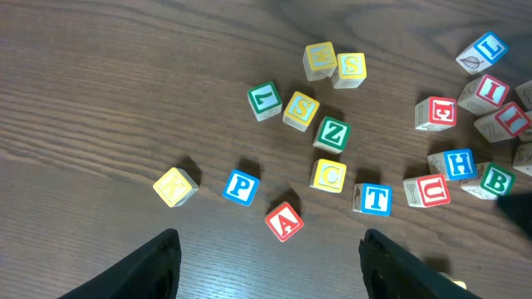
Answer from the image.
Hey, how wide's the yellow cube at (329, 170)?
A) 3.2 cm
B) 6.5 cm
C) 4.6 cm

A

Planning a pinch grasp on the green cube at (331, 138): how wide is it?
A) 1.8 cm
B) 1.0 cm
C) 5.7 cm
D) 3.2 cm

D

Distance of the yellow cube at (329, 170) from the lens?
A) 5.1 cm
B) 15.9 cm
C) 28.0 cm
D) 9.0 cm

C

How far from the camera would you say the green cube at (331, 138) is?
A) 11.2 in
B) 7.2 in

A

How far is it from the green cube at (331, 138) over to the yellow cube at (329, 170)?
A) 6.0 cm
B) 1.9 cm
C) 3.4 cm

C

